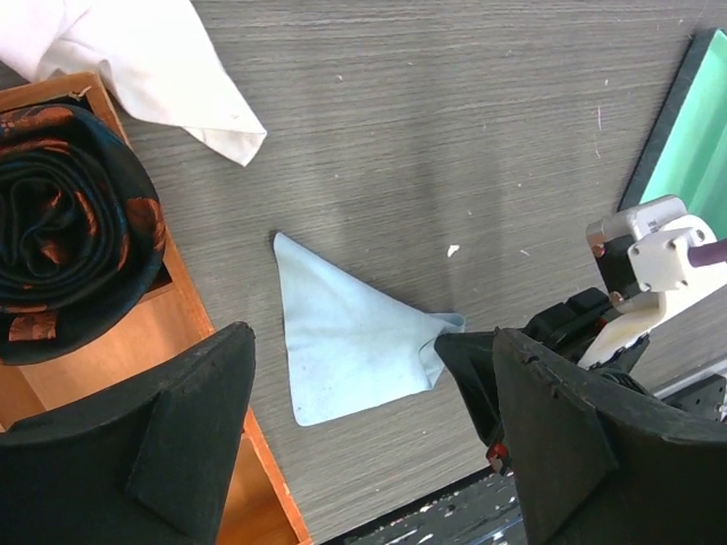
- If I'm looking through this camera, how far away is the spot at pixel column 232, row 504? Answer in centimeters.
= 30.0
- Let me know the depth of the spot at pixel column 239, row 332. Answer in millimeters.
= 138
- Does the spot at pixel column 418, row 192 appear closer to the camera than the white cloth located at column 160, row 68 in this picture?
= No
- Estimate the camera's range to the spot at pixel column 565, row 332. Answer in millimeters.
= 222
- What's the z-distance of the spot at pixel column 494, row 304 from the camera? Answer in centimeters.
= 35.7
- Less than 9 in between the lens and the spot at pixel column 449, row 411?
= No
